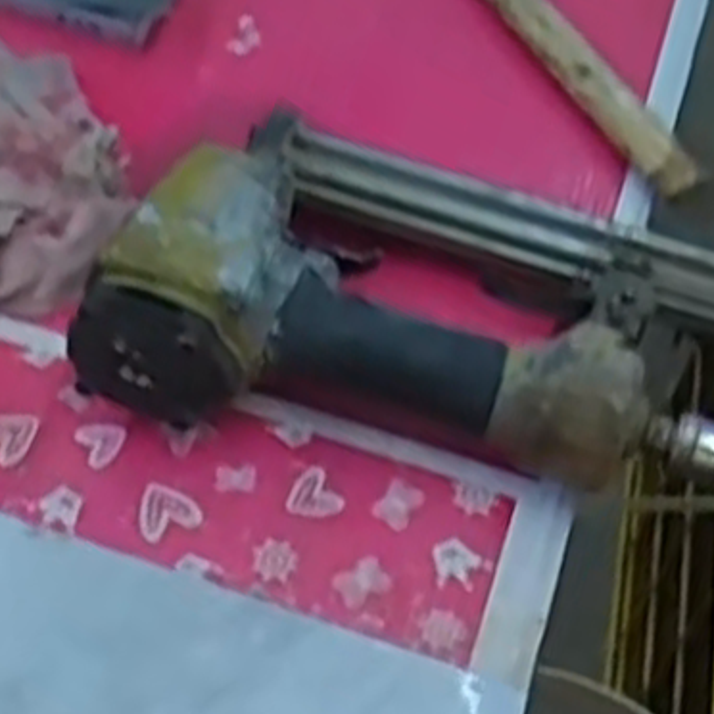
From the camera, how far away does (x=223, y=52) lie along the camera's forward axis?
657mm

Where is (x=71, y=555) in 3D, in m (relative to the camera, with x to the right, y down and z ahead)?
(-0.094, 0.066, 0.448)

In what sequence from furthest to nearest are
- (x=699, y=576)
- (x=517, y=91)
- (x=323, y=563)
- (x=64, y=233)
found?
1. (x=699, y=576)
2. (x=517, y=91)
3. (x=64, y=233)
4. (x=323, y=563)

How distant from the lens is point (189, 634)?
431 mm

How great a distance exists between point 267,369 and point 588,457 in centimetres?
11.5

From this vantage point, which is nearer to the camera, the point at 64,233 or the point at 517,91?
the point at 64,233

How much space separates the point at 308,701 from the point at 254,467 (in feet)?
0.323

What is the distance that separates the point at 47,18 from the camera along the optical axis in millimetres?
643

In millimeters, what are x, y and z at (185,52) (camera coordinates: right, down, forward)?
(-82, -146, 657)

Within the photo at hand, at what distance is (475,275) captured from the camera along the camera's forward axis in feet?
1.784

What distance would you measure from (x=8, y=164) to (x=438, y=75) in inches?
8.95

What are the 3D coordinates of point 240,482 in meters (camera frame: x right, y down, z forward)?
(-0.041, 0.045, 0.488)

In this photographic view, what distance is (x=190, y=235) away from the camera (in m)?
0.478

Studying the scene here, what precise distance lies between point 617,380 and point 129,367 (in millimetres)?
165

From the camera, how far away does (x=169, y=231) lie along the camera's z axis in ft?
1.568

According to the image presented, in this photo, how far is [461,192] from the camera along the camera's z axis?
557mm

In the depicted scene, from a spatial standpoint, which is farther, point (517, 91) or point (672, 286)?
point (517, 91)

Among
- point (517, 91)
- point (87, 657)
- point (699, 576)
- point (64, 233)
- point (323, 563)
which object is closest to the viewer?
point (87, 657)

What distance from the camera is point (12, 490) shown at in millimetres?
481

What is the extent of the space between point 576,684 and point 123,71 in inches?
16.79

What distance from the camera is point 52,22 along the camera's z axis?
2.104ft

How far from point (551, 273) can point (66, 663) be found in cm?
23.9

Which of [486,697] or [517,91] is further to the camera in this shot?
[517,91]
